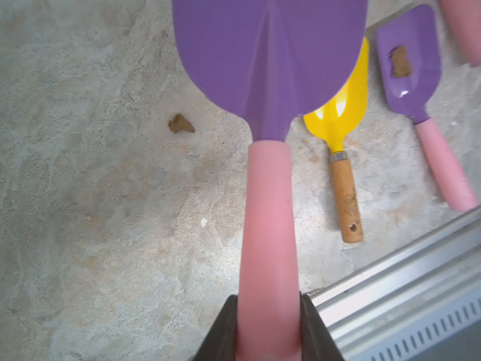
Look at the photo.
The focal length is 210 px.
(1) Need the pink handle at [446, 168]'s length. (in cm) Number only.
Solution: 10.1
(2) What is the distance between the purple trowel at [409, 31] and the pink handle at [446, 168], measured point to point, in cm? Number only.
Solution: 13.7
(3) What depth would a depth sensor at the camera report for the pink handle at [446, 168], in cm? Number only.
Solution: 22.3
